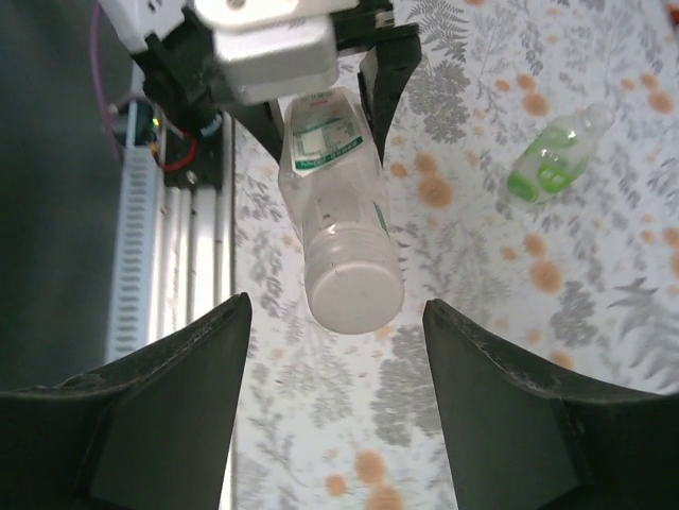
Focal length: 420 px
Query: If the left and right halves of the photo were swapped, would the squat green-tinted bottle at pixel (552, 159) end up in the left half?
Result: yes
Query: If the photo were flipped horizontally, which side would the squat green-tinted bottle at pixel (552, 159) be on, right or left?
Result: left
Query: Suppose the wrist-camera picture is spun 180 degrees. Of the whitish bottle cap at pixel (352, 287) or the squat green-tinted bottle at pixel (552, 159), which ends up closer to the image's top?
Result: the whitish bottle cap
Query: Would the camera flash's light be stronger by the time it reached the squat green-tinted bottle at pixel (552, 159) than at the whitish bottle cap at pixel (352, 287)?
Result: no
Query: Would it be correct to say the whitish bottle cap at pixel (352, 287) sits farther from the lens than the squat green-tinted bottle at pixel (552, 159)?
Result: no
